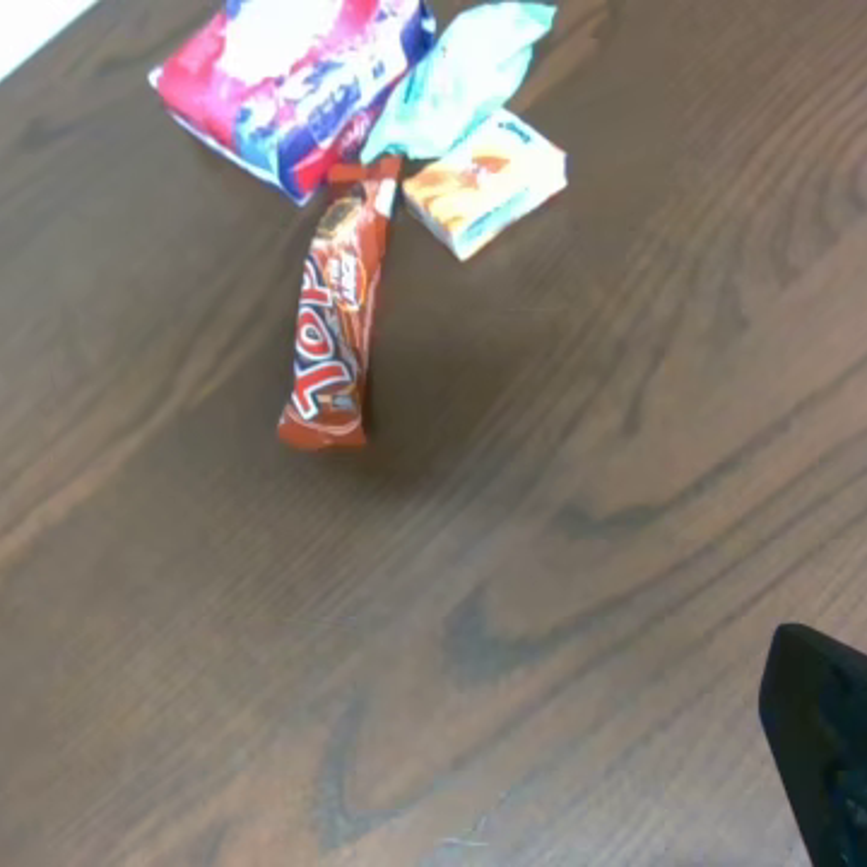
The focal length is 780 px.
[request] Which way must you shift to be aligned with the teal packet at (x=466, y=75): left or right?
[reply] Right
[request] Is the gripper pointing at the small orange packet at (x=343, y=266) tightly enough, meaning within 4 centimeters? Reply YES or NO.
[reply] YES
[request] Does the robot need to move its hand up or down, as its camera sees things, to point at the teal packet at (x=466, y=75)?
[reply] Up
